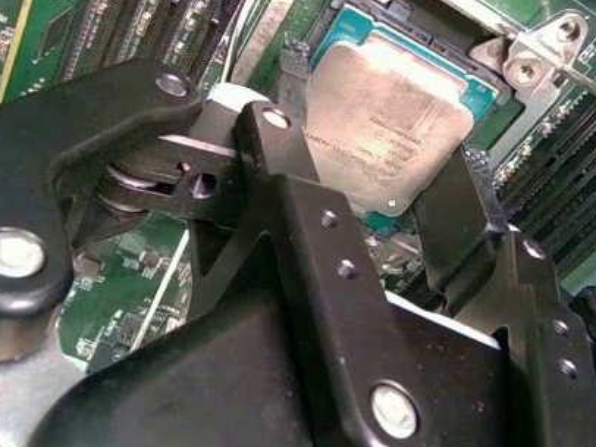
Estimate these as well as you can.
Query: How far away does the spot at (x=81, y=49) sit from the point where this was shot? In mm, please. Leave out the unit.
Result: 142
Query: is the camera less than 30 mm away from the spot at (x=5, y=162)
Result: no
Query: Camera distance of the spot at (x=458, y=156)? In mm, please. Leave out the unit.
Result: 142
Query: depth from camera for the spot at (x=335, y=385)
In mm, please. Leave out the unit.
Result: 63
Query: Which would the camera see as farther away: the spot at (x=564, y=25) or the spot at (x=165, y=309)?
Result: spot at (x=165, y=309)
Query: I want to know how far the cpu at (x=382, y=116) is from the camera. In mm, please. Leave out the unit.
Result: 139
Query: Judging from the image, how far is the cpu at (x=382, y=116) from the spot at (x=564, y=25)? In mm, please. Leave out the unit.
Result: 49
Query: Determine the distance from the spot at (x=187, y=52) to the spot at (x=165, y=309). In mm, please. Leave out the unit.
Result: 98
